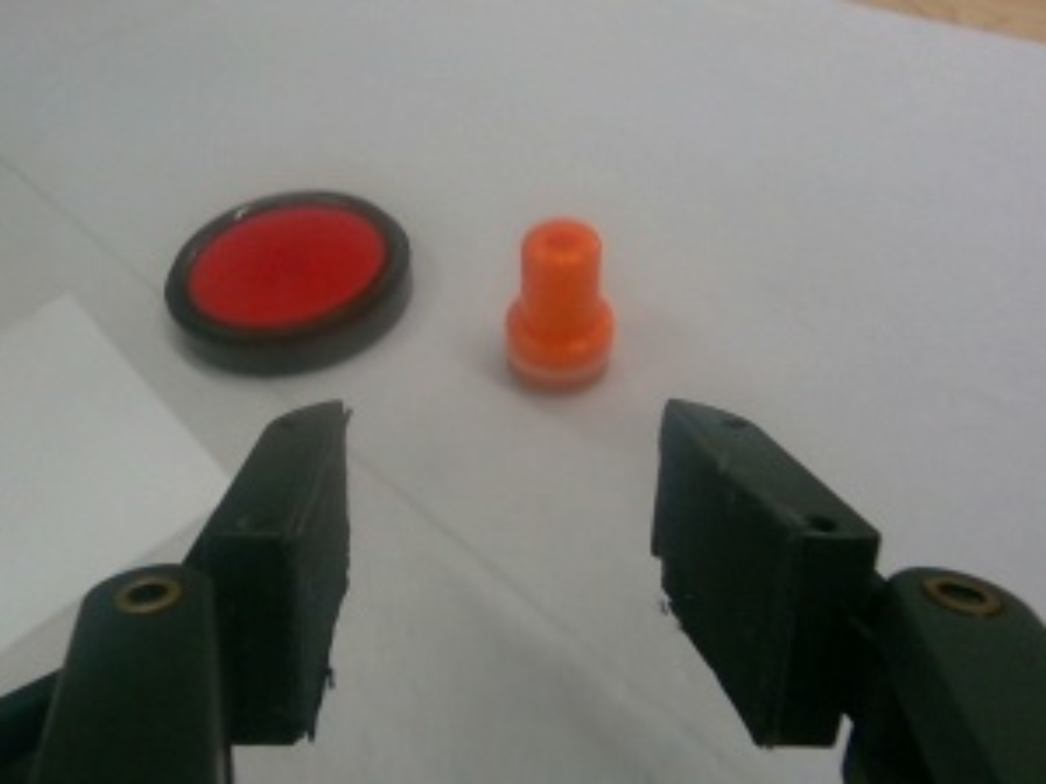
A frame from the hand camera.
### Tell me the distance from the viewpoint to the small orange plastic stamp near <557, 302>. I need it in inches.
around 6.8 in

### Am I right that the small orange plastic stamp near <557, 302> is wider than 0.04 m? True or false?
false

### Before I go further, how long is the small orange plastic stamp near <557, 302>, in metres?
around 0.040 m

